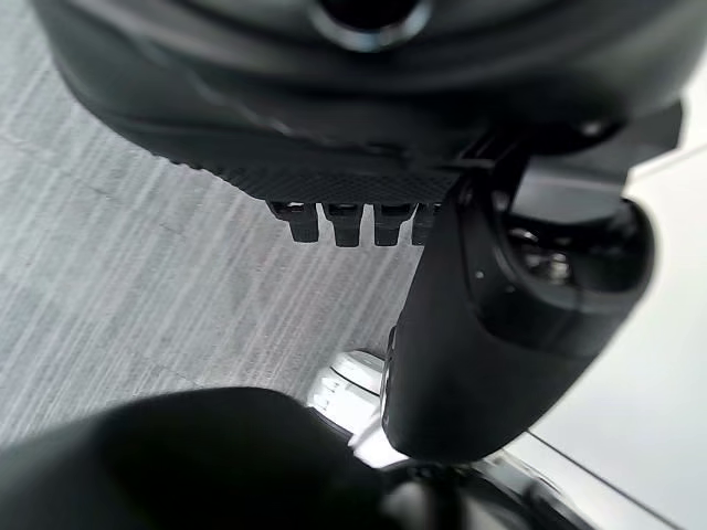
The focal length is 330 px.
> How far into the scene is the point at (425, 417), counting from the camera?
8 cm
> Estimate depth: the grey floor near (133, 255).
59 cm
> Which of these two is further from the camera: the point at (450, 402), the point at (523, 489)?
the point at (523, 489)
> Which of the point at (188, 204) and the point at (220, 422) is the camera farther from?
the point at (188, 204)
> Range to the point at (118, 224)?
59 cm
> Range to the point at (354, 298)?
63 cm
